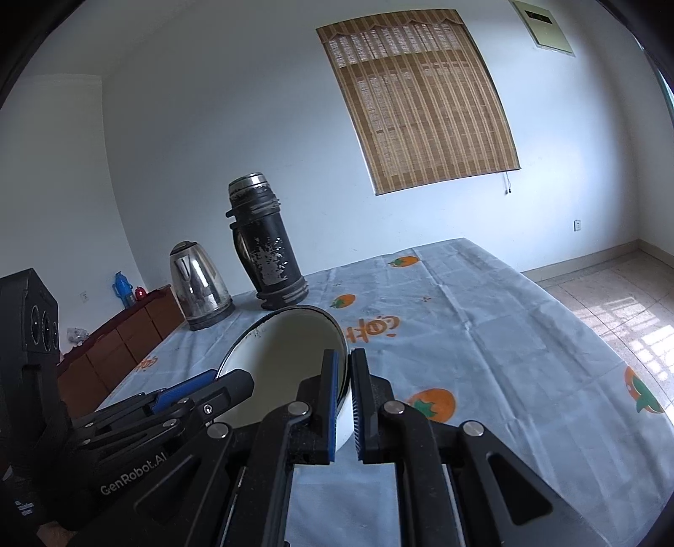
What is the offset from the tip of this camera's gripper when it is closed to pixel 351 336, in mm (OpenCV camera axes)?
(19, 39, 286)

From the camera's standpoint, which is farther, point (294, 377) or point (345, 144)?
point (345, 144)

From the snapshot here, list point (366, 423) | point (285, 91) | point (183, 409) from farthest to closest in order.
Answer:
point (285, 91), point (183, 409), point (366, 423)

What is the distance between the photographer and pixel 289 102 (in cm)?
148.4

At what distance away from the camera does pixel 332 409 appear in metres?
0.078

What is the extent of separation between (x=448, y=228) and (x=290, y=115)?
1417 mm

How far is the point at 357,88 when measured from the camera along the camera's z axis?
1.437m

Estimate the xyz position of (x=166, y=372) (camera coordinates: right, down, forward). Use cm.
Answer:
(-38.7, 18.5, 46.4)

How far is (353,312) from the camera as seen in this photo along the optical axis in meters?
0.493

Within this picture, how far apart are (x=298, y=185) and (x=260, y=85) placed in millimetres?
904

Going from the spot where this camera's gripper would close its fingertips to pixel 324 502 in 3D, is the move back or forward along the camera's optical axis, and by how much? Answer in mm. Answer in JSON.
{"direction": "forward", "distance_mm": 38}

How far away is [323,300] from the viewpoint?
593 millimetres

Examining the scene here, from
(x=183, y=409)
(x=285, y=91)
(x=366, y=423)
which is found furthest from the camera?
(x=285, y=91)

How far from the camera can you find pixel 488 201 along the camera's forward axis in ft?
5.260

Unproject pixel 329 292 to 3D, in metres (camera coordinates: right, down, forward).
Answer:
(-0.024, 0.007, 0.625)

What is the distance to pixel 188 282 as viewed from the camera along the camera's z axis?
0.631 meters

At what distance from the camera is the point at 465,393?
0.237 m

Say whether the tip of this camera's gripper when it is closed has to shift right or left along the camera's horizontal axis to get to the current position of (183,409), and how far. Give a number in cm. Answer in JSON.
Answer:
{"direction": "left", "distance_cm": 7.2}

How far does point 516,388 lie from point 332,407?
239 mm

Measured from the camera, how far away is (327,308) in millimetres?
541

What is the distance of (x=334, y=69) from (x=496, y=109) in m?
1.233

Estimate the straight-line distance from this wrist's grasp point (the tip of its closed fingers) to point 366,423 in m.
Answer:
0.057

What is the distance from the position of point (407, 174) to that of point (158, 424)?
188.9 centimetres

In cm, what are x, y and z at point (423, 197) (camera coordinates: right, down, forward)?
(59.7, -65.0, 168.4)

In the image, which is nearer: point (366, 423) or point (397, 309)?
point (366, 423)

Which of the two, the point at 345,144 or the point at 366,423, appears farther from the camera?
the point at 345,144

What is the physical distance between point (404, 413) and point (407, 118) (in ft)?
6.357
